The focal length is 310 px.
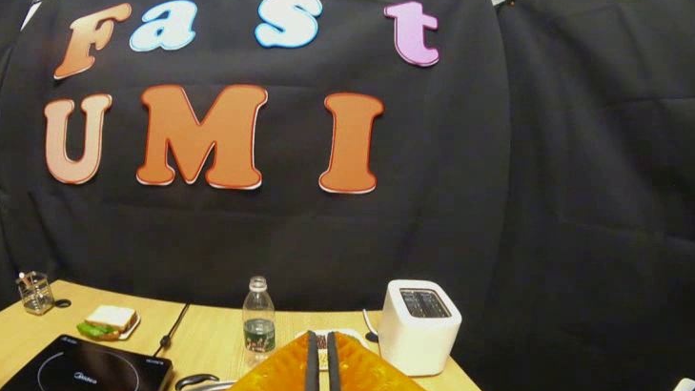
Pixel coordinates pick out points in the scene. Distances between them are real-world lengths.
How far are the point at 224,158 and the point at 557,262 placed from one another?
38.69 inches

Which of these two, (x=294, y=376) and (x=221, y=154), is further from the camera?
(x=221, y=154)

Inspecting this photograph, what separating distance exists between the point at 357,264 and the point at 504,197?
0.544m

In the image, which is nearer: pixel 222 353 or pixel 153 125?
pixel 222 353

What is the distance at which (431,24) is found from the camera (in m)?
0.855

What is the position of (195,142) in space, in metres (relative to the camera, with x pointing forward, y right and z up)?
(0.740, -0.407, 0.166)

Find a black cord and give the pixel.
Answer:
[167,338]

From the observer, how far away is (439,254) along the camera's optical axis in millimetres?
915

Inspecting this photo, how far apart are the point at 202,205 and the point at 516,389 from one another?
1.152 meters

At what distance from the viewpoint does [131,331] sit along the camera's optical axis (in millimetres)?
489

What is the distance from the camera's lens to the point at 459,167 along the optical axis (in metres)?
0.896

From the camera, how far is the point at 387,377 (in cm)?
9.6

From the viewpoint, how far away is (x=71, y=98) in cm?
64.0

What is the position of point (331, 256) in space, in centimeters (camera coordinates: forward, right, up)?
(86.5, -4.5, -19.9)

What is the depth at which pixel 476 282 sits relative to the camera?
3.042 feet

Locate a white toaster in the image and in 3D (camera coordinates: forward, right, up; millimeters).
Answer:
[419, 313], at (492, 133, -234)

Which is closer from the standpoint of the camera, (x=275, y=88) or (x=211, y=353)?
(x=211, y=353)

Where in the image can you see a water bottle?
(258, 317)

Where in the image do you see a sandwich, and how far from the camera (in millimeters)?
[111, 320], 463 millimeters

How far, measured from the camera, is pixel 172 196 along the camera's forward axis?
746 millimetres

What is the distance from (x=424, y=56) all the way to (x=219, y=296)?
1058mm

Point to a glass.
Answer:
(35, 291)
